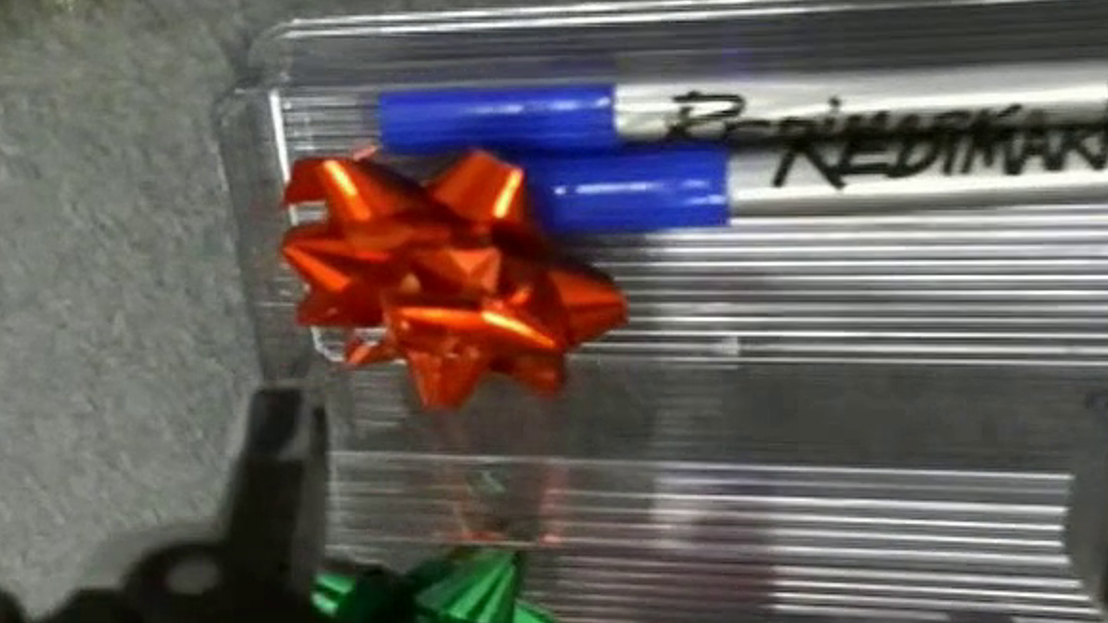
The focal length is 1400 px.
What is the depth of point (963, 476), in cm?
28.0
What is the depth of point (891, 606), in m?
0.29
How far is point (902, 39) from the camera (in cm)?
25.2
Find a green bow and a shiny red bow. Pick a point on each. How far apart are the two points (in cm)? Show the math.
Green bow: pixel (468, 610), depth ≈ 27.7 cm
Shiny red bow: pixel (457, 278), depth ≈ 25.9 cm
Gap in the image plane ≈ 6.6 cm
Depth gap = 27.7 − 25.9 = 1.8 cm
Distance = √(gap in the image plane² + depth gap²) = √(6.6² + 1.8²) = 6.8 cm
